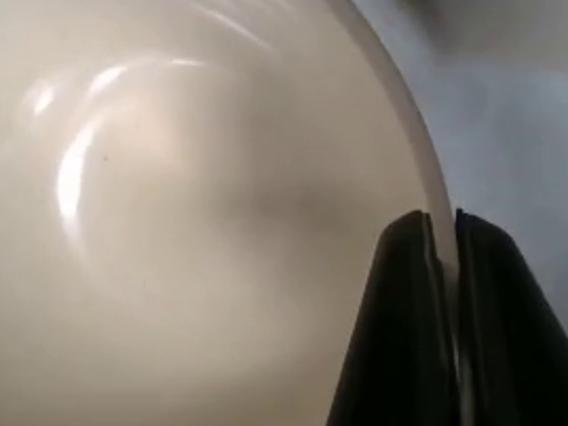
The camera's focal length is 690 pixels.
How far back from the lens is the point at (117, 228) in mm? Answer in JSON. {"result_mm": 195}
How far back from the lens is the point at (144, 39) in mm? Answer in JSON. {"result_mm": 175}
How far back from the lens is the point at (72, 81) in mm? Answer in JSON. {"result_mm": 186}
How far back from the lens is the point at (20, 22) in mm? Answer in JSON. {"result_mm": 174}
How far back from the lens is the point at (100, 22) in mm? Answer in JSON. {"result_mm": 174}
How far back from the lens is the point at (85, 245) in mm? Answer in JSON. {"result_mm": 196}
